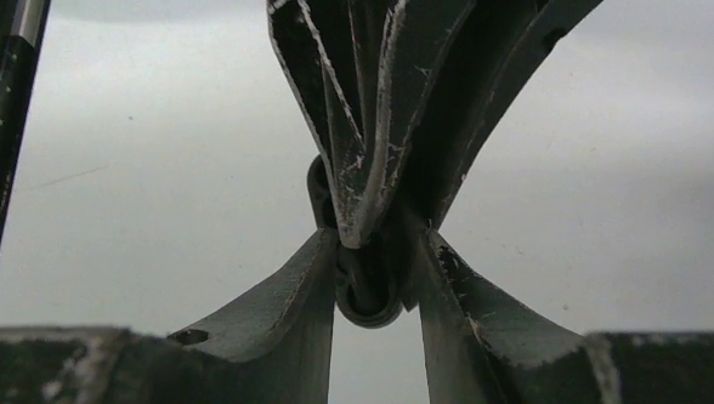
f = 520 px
distance camera to point (187,151):
44.3 centimetres
point (650,299) camera distance:
43.4 centimetres
point (363,239) depth value:
16.5 centimetres
